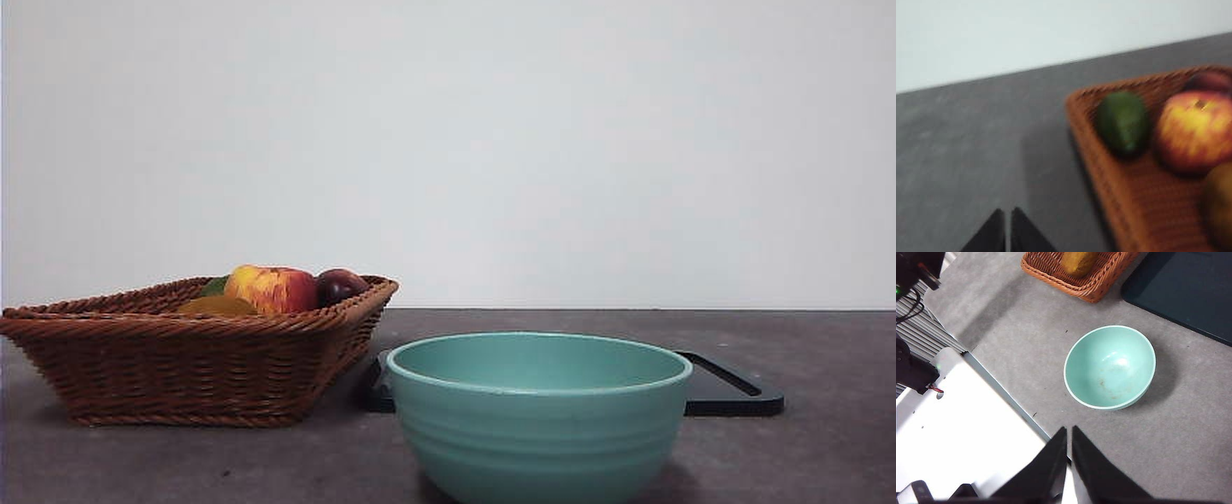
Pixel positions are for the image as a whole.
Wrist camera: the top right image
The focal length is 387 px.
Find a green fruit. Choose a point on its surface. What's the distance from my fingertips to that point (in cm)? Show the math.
Where the fingertips would meet: at (1011, 220), depth: about 12.3 cm
Green fruit: at (1122, 122), depth: about 37.9 cm
Forward = object depth - fingertip depth = 37.9 - 12.3 = 25.6 cm
Right of the fingertips: about 11.1 cm
Down from the fingertips: about -3.4 cm
Straight-line distance = sqrt(forward^2 + right^2 + down^2) = sqrt(25.6^2 + 11.1^2 + (-3.4)^2) = 28.1 cm
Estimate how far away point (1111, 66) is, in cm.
68.2
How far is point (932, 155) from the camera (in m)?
0.51
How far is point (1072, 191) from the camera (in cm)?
38.6
